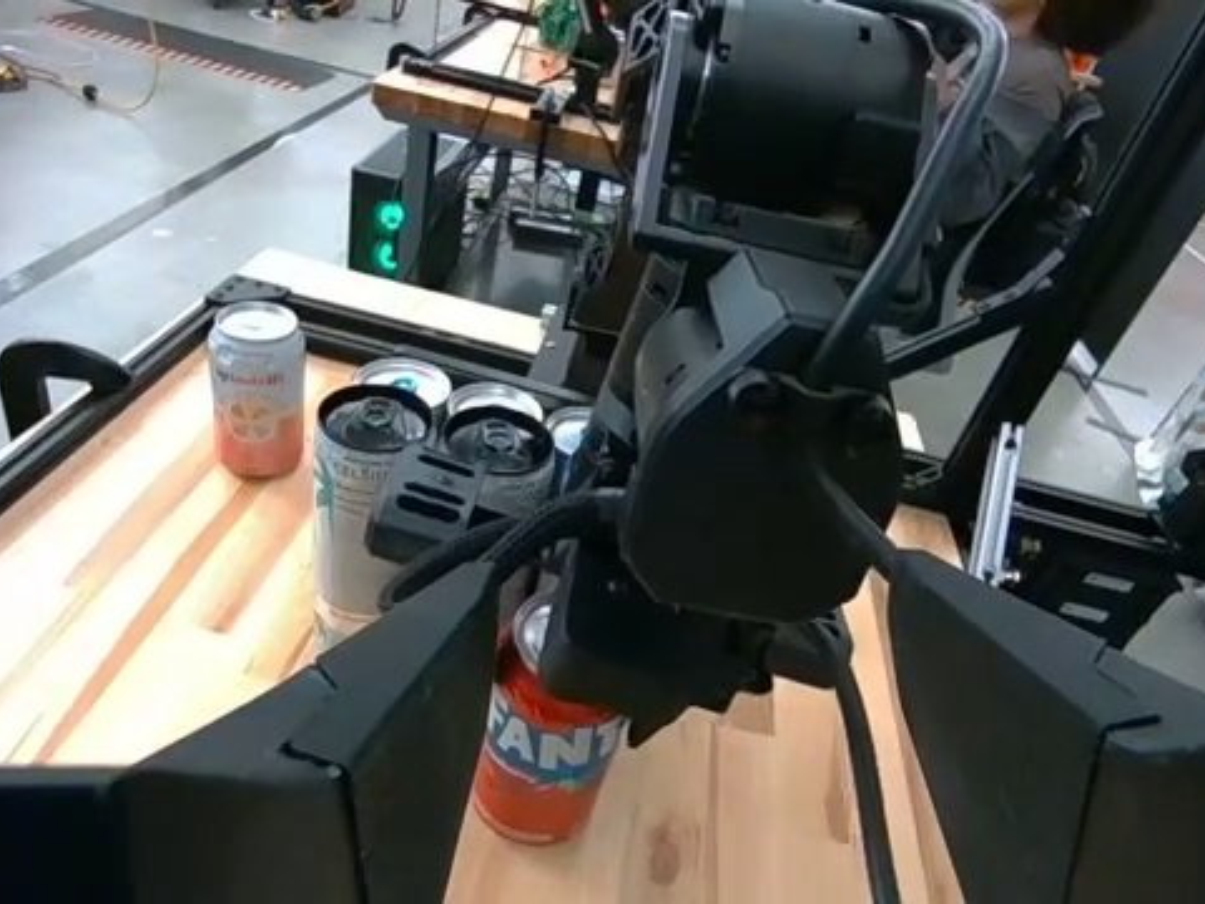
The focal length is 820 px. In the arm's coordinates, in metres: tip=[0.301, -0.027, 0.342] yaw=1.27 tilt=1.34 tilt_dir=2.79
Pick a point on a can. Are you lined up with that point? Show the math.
Can: at (553, 739)
Where the gripper would land if lowered vertically: below the image
Error right in the image ≈ 0.014 m
Error up in the image ≈ 0.138 m
Image right, in the arm's axes = (cos(yaw), sin(yaw)) = (cos(1.27), sin(1.27)) = (0.296, 0.955)
Image up, in the arm's axes = (-sin(yaw), cos(yaw)) = (-0.955, 0.296)
Move = error right * image right + error up * image up = 0.014 * (0.296, 0.955) + 0.138 * (-0.955, 0.296) = (-0.128, 0.054) m
New position = tip + move = (0.301, -0.027) + (-0.128, 0.054) = (0.173, 0.027) m
Distance to move = sqrt((-0.128)^2 + 0.054^2) = 0.139 m
Lined up (within 0.02 m)? 0.139 >= 0.02, so no
